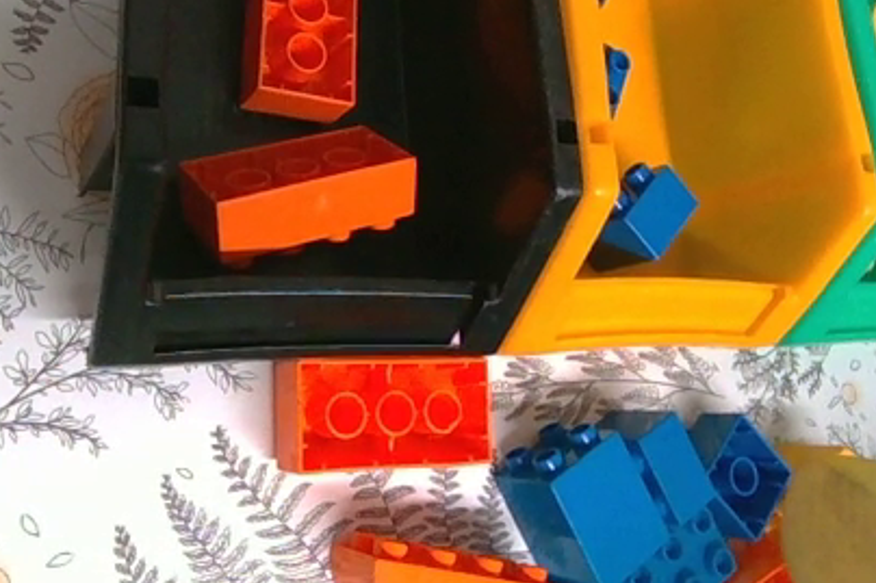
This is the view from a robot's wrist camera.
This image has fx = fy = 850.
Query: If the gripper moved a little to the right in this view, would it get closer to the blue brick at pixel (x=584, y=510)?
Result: Yes.
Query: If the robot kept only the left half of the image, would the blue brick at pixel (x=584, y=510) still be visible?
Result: No.
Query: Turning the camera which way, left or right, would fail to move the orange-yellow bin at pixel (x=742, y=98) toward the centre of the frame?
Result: Left.
